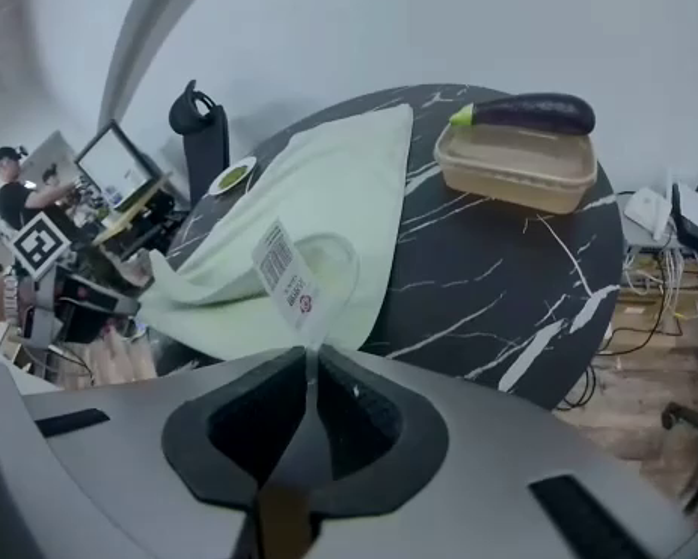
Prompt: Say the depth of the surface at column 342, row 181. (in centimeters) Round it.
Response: 32 cm

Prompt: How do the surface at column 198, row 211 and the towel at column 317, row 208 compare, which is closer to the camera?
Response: the towel at column 317, row 208

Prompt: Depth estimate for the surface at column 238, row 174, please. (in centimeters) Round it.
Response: 49 cm

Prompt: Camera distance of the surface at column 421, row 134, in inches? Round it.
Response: 13 in

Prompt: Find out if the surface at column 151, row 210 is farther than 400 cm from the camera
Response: nope

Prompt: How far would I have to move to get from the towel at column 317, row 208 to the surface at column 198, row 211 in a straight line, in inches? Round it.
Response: 15 in

